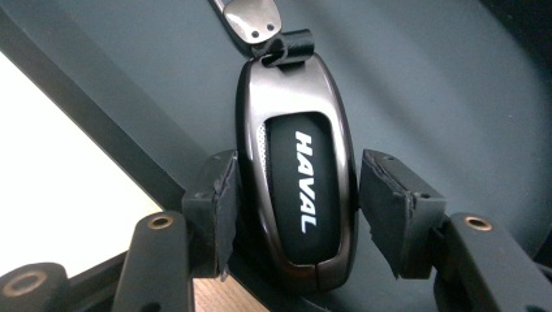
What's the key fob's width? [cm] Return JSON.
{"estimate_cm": 3.5}
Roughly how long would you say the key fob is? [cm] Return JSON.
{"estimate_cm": 7.1}
